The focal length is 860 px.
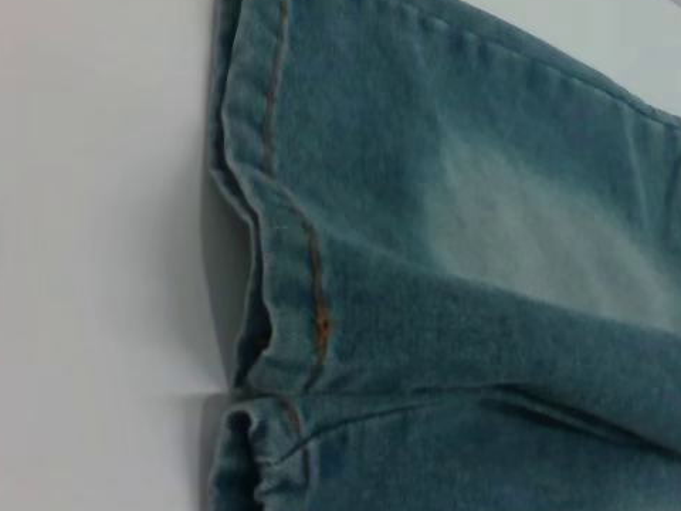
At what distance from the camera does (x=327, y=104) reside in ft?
0.924

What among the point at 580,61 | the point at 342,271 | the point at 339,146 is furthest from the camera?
the point at 580,61

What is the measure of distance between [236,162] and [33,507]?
0.101 m

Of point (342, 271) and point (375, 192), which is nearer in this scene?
point (342, 271)

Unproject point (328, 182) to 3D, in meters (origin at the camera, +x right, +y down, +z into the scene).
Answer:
(-0.004, -0.023, 0.268)

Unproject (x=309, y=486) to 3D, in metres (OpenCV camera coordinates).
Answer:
(-0.008, 0.057, 0.214)

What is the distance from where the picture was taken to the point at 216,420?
21.3 centimetres

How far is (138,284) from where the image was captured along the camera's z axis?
8.37 inches

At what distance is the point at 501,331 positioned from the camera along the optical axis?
239 millimetres

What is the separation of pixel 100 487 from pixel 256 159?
0.335 feet

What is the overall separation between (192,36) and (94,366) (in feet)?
0.358

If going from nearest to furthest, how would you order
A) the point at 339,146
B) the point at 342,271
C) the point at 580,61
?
the point at 342,271 < the point at 339,146 < the point at 580,61

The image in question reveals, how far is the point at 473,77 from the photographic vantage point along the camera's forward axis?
13.59 inches

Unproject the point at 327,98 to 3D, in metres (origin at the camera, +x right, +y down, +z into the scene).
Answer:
(-0.004, -0.051, 0.282)

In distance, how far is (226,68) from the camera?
26.1cm

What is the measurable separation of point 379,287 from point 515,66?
0.184 metres

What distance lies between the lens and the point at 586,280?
346 mm

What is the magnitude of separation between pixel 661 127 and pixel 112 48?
30.0cm

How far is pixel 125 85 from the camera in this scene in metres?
0.234

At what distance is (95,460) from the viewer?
0.622ft

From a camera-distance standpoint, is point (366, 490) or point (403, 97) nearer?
point (366, 490)

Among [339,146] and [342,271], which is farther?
[339,146]

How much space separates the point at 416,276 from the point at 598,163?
18.8 cm
